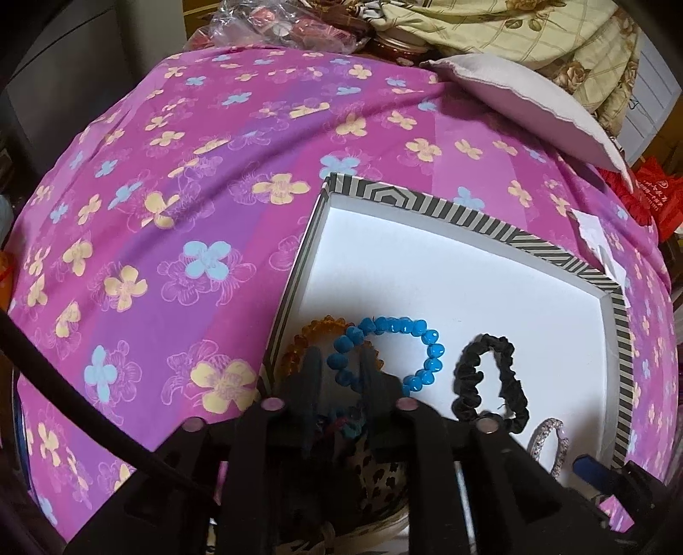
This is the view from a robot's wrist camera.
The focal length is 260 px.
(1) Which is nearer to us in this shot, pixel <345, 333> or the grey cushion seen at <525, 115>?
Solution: Pixel <345, 333>.
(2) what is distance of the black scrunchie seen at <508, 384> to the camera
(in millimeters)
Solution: 144 mm.
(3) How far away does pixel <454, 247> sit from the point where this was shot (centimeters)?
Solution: 19.3 cm.
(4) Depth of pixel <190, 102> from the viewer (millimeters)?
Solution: 265 mm.
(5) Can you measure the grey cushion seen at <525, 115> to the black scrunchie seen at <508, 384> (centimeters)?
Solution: 38.9 cm.
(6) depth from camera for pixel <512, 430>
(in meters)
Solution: 0.132 m.
